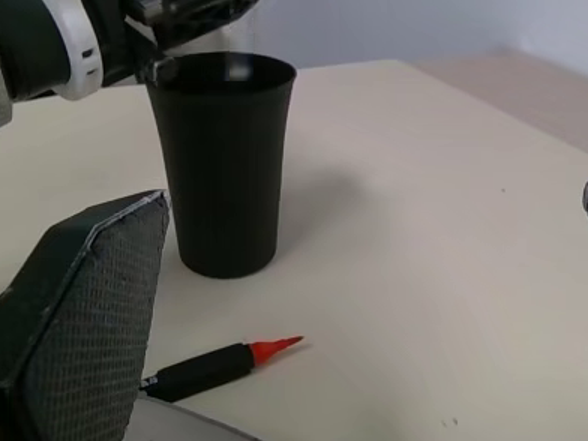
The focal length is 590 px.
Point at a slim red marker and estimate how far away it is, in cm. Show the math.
Position in the image: (197, 375)
Opposite edges: (145, 393), (302, 337)
Size in pixels = sqrt((302 - 145)^2 + (393 - 337)^2) = 167 px
Real size ≈ 7.7 cm
Depth = focal length * real size / size in pixels = 590 * 7.7 / 167 = 27.2 cm
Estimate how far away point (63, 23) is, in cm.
21.8
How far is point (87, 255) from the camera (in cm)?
7.1
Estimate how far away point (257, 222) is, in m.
0.324
